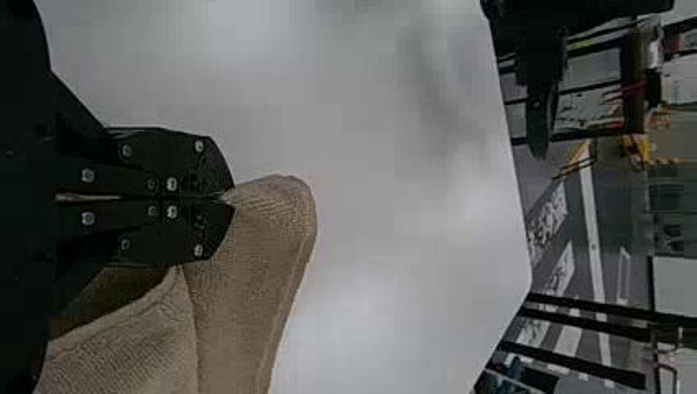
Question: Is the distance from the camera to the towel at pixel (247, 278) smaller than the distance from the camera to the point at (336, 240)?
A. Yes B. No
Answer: A

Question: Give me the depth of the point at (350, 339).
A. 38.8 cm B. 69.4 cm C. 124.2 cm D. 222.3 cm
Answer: A

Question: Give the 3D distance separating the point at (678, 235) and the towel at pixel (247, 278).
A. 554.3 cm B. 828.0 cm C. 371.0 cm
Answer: B

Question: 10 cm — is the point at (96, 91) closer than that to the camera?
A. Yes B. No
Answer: B

